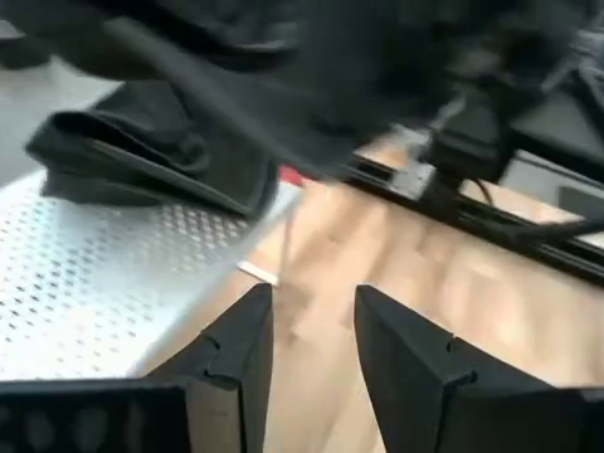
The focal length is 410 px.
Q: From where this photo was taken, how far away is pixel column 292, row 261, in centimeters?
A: 57.4 centimeters
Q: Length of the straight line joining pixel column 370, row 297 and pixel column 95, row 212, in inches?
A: 13.4 inches
